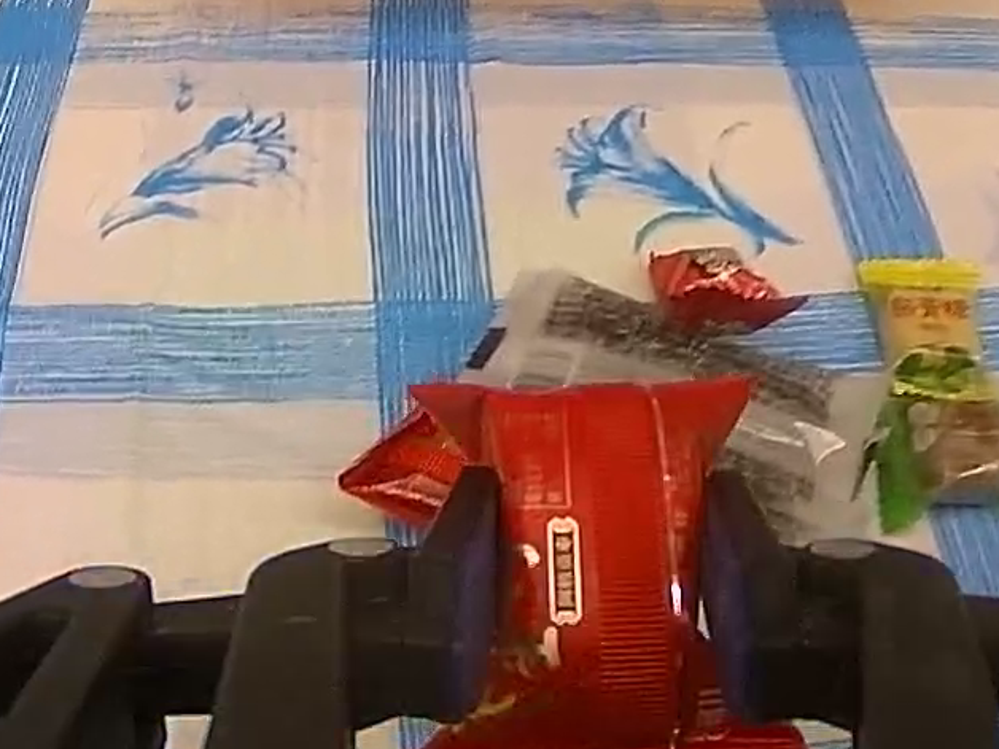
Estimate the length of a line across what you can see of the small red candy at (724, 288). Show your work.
True span: about 2.8 cm
Edges: (653, 288), (778, 288)
Apparent span = 778 - 653 = 125 px
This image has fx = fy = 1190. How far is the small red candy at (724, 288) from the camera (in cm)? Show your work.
Depth = focal length * true span / apparent span = 1190 * 2.8 / 125 = 26.7 cm
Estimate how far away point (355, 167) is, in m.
0.300
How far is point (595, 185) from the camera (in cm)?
30.7
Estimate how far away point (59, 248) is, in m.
0.268
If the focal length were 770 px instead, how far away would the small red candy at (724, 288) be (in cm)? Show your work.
Depth = focal length * true span / apparent span = 770 * 2.8 / 125 = 17.2 cm
